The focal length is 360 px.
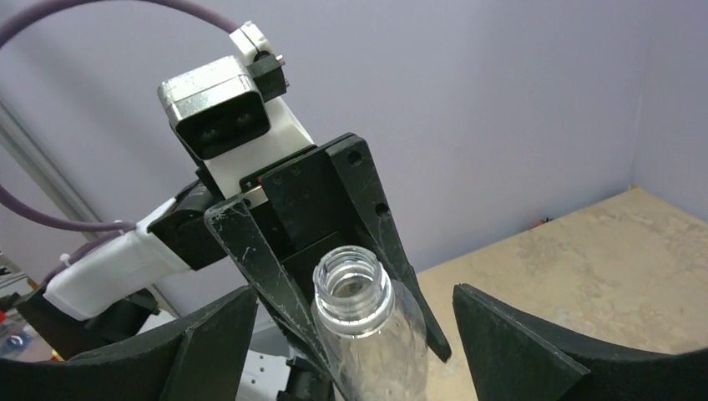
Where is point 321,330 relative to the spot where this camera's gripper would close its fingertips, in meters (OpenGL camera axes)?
(-0.014, -0.017, -0.007)

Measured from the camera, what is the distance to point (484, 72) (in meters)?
0.63

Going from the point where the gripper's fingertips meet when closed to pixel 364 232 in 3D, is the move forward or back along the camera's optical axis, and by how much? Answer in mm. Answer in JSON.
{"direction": "forward", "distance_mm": 62}

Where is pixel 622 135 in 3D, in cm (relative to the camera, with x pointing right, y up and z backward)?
(54.1, 14.2, -74.0)

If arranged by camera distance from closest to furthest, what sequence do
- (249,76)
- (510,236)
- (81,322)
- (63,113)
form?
(249,76) → (81,322) → (63,113) → (510,236)

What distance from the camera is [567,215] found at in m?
0.79

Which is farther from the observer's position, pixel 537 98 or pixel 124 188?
pixel 537 98

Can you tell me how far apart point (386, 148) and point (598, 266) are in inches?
17.53

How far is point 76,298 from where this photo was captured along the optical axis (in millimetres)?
369

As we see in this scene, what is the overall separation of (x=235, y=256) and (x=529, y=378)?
0.15 m

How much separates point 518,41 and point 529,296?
44.8cm

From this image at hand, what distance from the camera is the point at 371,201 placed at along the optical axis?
0.20 meters

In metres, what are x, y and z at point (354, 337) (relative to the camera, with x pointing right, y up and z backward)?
(-0.002, -0.051, -0.140)

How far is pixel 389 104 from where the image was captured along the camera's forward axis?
24.74 inches

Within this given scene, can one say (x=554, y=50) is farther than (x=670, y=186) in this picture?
No

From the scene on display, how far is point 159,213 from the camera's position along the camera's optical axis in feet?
1.06

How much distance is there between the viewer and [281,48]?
55.9 cm

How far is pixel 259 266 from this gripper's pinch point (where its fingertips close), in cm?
6.6

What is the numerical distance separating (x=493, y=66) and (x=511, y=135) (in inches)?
5.58

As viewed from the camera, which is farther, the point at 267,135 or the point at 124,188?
the point at 124,188

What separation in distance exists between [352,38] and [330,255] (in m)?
0.51

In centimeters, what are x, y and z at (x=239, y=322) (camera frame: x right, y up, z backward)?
(-4.1, -4.0, -12.2)

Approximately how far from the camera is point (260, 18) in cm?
53.5

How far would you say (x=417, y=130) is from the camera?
661mm

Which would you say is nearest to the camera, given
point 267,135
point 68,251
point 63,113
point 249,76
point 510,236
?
point 249,76

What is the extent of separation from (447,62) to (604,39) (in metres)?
0.29

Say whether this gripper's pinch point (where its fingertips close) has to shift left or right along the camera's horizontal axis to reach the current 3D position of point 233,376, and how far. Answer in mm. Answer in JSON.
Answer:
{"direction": "left", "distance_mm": 39}
